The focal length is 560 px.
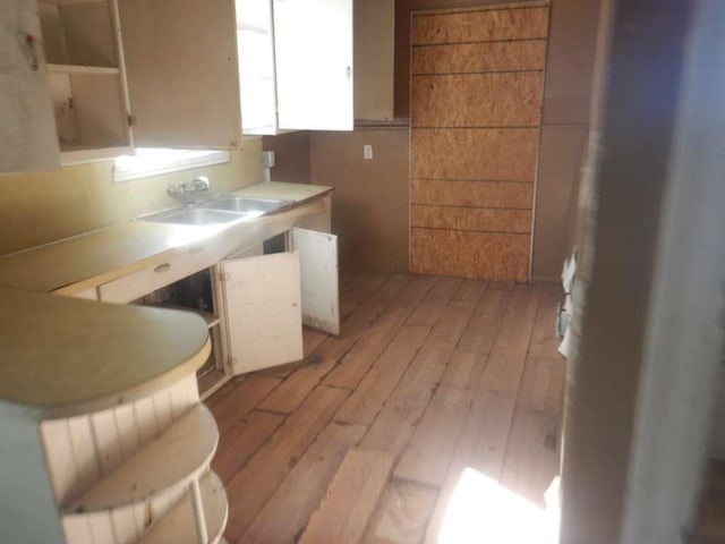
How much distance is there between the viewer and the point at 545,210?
442 cm

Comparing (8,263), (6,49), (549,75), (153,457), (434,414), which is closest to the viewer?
(153,457)

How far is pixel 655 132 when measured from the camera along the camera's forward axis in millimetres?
272

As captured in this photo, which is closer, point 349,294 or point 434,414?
point 434,414

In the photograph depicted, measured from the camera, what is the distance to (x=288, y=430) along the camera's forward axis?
259cm

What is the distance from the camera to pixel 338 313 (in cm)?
361

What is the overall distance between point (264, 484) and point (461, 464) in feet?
2.66

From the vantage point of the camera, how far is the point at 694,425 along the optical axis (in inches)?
11.7

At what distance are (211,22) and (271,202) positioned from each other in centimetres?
120

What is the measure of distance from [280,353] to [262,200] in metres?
1.02

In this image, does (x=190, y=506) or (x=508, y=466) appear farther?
(x=508, y=466)

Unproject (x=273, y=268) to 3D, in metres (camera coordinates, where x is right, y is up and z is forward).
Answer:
(-0.48, 0.02, 3.01)

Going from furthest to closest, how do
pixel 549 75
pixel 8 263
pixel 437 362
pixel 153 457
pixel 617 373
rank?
pixel 549 75 > pixel 437 362 > pixel 8 263 > pixel 153 457 > pixel 617 373

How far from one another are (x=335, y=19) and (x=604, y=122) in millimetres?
3507

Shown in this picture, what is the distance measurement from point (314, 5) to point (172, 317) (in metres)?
2.62

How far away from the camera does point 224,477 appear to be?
89.0 inches

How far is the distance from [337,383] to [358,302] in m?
1.31

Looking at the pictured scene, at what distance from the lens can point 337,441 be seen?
250 cm

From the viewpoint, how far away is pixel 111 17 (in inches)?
99.7

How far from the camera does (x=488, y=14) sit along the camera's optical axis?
418 centimetres

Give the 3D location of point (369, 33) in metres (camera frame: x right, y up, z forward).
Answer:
(0.05, 1.73, 4.04)

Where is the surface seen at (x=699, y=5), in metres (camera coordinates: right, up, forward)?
(0.15, 0.12, 0.25)

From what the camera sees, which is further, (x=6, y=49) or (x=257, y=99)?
(x=257, y=99)
